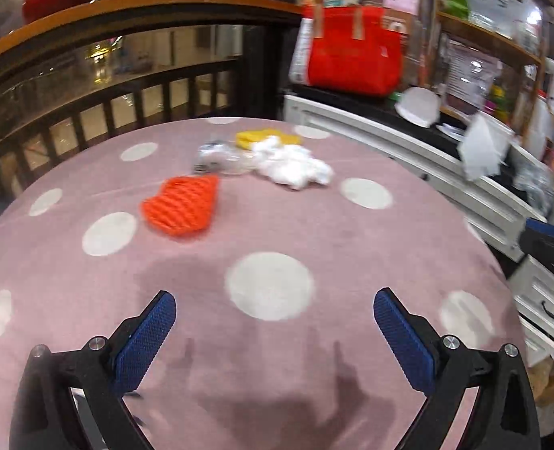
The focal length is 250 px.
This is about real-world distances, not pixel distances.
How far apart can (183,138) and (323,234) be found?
31.0 cm

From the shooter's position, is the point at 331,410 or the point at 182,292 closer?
the point at 331,410

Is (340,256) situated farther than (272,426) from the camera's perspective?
Yes

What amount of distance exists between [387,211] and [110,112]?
1043 mm

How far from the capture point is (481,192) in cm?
41.6

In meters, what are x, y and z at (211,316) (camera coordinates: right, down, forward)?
(-0.050, 0.069, 0.173)

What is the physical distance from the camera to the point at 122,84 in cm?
73.1

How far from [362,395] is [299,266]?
12.2 cm

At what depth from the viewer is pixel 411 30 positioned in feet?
1.648

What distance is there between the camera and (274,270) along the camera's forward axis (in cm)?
21.0

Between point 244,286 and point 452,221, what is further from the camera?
point 452,221

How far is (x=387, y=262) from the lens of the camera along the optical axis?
0.728 ft

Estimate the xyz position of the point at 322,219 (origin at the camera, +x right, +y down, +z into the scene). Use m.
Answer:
(0.049, -0.005, 0.261)

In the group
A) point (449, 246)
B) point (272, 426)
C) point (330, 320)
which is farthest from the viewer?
point (449, 246)

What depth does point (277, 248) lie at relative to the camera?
0.228 m

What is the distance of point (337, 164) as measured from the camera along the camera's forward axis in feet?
1.167

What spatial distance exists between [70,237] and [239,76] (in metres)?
1.197

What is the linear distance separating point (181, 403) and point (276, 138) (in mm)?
283

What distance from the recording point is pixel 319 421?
0.391 ft

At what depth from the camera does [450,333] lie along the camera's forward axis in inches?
6.36

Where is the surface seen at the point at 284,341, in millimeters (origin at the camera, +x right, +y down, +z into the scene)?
(5, 83, 162)

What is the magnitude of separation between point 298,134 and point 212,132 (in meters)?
0.158

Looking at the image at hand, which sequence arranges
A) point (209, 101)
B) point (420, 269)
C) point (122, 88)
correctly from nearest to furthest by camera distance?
point (420, 269) < point (122, 88) < point (209, 101)
